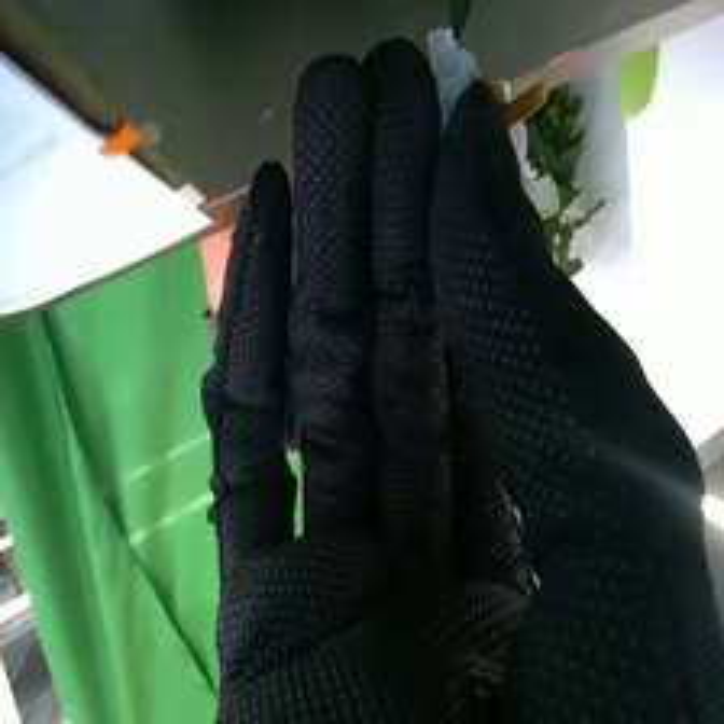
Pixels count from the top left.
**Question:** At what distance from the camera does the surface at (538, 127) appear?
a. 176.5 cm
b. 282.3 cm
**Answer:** b

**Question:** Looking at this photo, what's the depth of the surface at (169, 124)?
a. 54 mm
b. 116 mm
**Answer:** b

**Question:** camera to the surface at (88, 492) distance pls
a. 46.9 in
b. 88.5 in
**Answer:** a

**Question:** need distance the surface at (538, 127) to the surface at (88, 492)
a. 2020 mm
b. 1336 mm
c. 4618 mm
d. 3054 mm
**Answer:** d

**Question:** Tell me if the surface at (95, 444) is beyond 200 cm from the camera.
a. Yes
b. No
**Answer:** b

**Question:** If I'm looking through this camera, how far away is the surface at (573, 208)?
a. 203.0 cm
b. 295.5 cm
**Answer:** b

